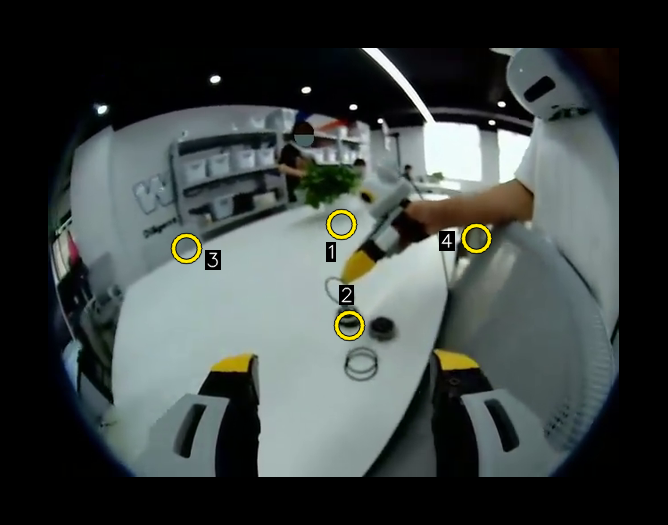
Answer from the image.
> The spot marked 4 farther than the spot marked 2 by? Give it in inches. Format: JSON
{"result_in": 22.2}
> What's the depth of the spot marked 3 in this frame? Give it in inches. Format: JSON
{"result_in": 36.2}
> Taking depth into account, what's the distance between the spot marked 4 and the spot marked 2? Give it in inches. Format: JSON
{"result_in": 38.2}
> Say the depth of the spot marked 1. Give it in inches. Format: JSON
{"result_in": 33.4}
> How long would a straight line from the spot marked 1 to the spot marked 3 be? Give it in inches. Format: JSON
{"result_in": 39.5}
